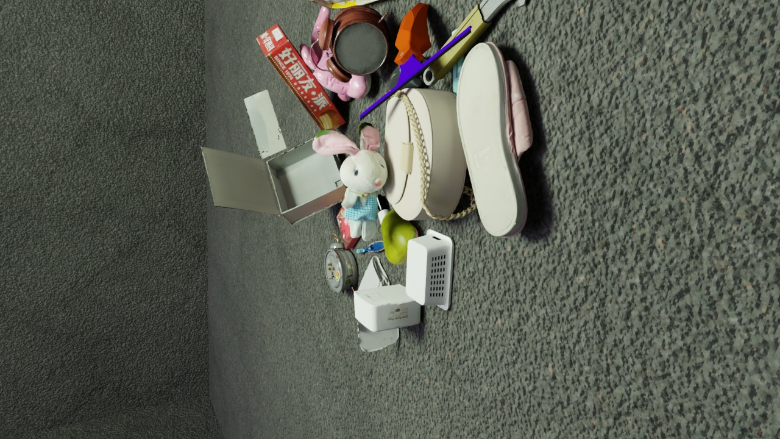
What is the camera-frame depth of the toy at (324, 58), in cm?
118.0
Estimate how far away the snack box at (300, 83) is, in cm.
123.0
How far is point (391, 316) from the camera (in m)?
1.016
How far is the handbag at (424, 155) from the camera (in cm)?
91.5
